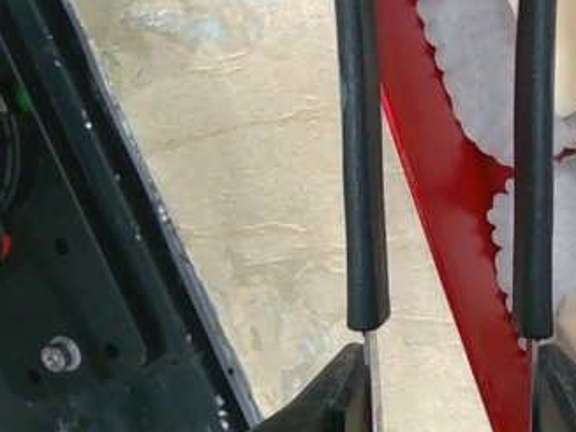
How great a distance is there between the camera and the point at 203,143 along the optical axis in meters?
0.264

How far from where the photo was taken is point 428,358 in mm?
241

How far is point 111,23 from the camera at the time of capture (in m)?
0.270

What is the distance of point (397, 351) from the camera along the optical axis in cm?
24.7

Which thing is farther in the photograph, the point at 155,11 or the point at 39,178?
the point at 39,178

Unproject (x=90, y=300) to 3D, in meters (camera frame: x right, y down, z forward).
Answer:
(-0.066, 0.030, 0.286)

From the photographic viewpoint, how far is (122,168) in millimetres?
278

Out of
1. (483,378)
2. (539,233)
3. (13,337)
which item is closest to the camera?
(539,233)

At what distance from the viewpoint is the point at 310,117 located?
0.242m

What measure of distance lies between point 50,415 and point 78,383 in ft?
0.087

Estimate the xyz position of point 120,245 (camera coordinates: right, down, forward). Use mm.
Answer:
(-56, 11, 283)

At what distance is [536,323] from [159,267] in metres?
0.176

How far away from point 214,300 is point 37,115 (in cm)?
8.2

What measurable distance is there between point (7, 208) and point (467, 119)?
16.4cm

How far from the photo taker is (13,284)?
0.991ft

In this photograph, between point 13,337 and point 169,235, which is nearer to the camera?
point 169,235

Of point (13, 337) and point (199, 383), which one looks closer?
point (199, 383)

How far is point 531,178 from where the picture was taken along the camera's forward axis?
12.1 centimetres

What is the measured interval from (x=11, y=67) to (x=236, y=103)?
7.7 centimetres

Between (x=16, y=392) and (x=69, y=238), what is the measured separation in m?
0.075

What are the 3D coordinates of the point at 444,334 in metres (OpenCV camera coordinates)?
(0.049, 0.037, 0.236)

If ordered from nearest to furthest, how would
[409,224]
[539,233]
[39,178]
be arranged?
[539,233]
[409,224]
[39,178]

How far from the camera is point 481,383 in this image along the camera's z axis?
167mm
